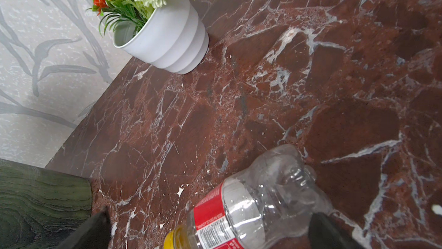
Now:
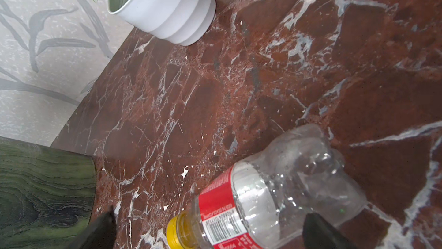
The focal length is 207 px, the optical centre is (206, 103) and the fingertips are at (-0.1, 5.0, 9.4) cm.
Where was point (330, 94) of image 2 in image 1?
[304, 119]
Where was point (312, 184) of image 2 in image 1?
[288, 194]
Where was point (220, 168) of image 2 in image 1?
[213, 186]
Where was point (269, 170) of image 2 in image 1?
[253, 183]
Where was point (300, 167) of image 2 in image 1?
[277, 180]
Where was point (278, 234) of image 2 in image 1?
[263, 238]
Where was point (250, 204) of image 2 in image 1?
[238, 212]
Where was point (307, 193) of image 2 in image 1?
[284, 201]
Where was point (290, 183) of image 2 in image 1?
[269, 193]
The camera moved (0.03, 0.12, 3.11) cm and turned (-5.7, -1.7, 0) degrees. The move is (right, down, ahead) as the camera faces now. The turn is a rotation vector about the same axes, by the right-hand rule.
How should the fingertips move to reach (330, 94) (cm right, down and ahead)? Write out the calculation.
In image 1: (304, 119)
Lens distortion: small
Corrected for the turn = (304, 119) rotated by (5.7, 1.7, 0) degrees = (311, 98)
Disparity in x = 311 - 330 = -19 px
Pixels from centre = 311 - 206 = 105 px
Depth = (focal length * move right - pixels from centre * move ahead) / disparity = (207 * 0.03 - 105 * 3.11) / (-19) = (6.21 - 326.55) / (-19) = -320.34 / (-19) = 16.9 cm
Right of the camera = (x - centre x) * depth / focal length = (330 - 206) * 16.9 / 207 = 10.1 cm
Down from the camera = (y - centre y) * depth / focal length = (94 - 103) * 16.9 / 207 = -0.7 cm
Offset = (right, down, depth) - fingertips = (10.1, -0.7, 16.9) - (-0.1, 5.0, 9.4) = (10.2, -5.7, 7.5) cm
Between the fingers? no
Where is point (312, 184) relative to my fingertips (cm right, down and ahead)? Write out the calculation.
In image 1: (288, 194)
Lens distortion: small
Corrected for the turn = (288, 194) rotated by (5.7, 1.7, 0) degrees = (292, 171)
Disparity in x = 292 - 312 = -20 px
Pixels from centre = 292 - 206 = 86 px
Depth = (focal length * move right - pixels from centre * move ahead) / disparity = (207 * 0.03 - 86 * 3.11) / (-20) = (6.21 - 267.46) / (-20) = -261.25 / (-20) = 13.1 cm
Right of the camera ≈ 6.7 cm
Down from the camera ≈ 4.8 cm
Offset = (right, down, depth) - fingertips = (6.7, 4.8, 13.1) - (-0.1, 5.0, 9.4) = (6.8, -0.2, 3.7) cm
Between the fingers? no
